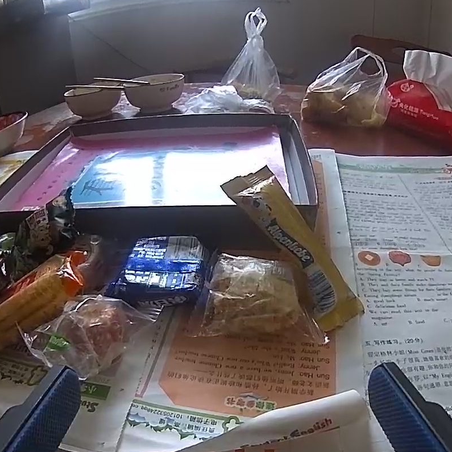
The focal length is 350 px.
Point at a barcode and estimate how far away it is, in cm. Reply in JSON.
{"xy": [320, 288], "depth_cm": 20.2}
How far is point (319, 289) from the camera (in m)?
0.202
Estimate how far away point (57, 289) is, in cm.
18.4
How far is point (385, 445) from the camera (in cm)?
14.6
